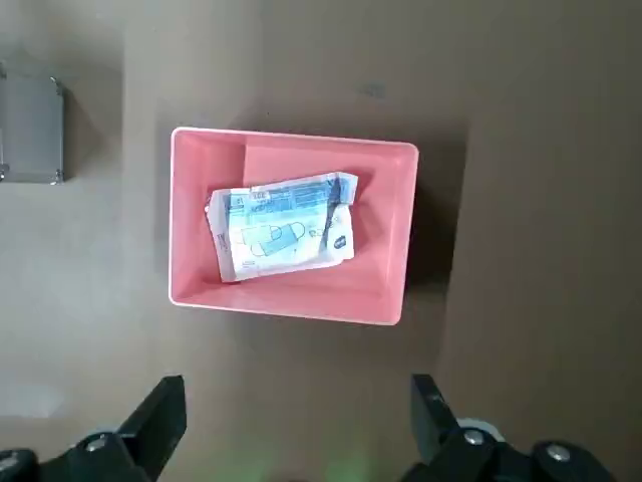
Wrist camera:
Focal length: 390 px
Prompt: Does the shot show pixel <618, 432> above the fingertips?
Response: Nope.

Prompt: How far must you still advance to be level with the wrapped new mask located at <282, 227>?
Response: 43.8 cm.

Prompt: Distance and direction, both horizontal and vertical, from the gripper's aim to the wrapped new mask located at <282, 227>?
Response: Left: 5.3 cm, then up: 2.7 cm.

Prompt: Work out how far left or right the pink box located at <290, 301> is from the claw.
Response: Left: 3.9 cm.

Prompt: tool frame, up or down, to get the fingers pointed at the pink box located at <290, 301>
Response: Down.

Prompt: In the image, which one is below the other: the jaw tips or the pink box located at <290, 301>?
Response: The jaw tips.

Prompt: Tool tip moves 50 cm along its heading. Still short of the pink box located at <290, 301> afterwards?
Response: Nope.

